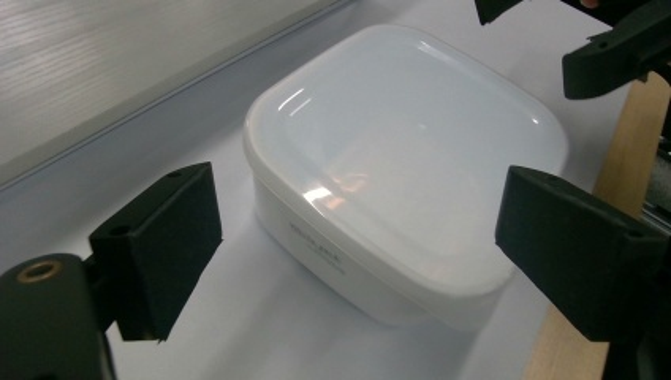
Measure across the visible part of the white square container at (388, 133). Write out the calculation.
Actual size ≈ 12.8 cm
Edge pixels: (327, 284), (461, 55)
Size in the image = sqrt((461 - 327)^2 + (284 - 55)^2) = 265 px
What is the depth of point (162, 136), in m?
0.194
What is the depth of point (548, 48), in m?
0.324
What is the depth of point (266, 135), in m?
0.125
